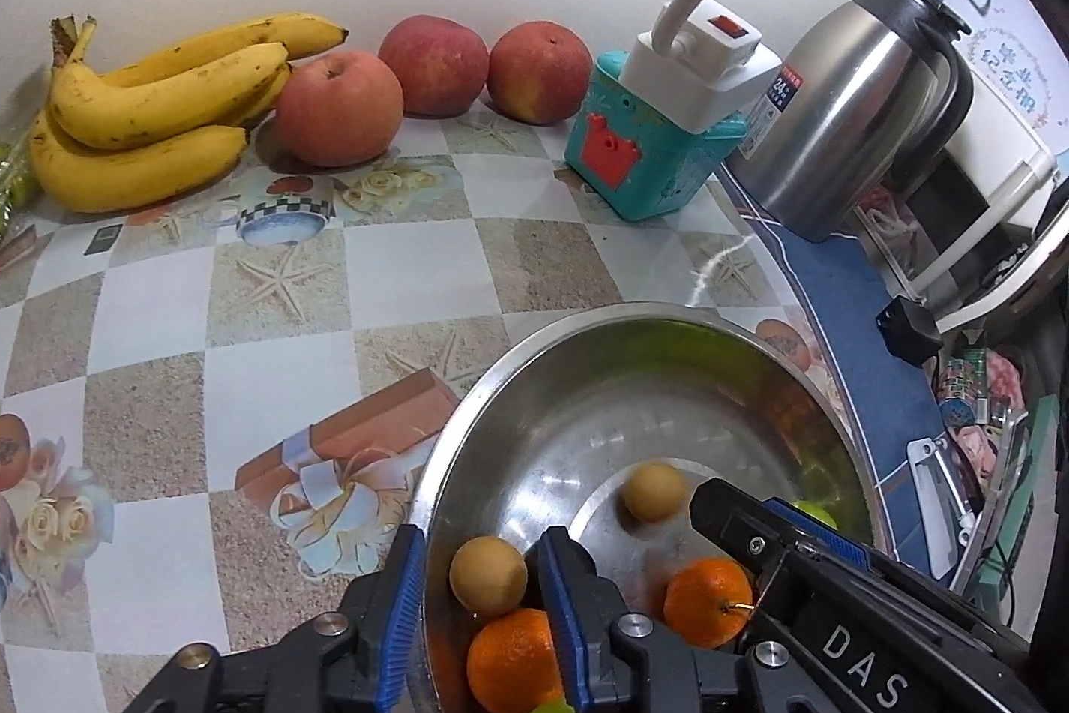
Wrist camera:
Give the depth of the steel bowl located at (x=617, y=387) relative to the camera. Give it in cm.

About 19.6 cm.

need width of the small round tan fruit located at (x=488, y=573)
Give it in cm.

About 2.4 cm.

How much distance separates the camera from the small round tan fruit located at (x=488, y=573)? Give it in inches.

About 5.4 in.

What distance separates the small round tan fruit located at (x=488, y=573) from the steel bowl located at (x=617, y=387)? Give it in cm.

About 10.3 cm.

